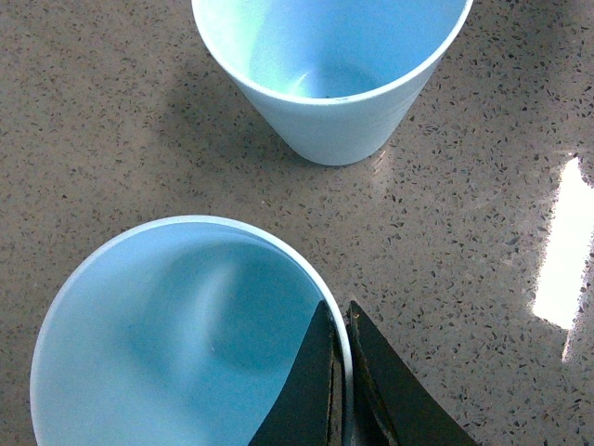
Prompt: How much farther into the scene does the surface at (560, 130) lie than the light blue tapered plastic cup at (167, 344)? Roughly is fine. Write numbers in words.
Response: three centimetres

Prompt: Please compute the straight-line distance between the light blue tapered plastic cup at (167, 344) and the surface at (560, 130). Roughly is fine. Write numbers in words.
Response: twenty centimetres

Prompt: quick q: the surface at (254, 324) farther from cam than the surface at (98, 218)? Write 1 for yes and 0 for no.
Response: 0

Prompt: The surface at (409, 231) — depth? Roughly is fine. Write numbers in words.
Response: seventeen centimetres

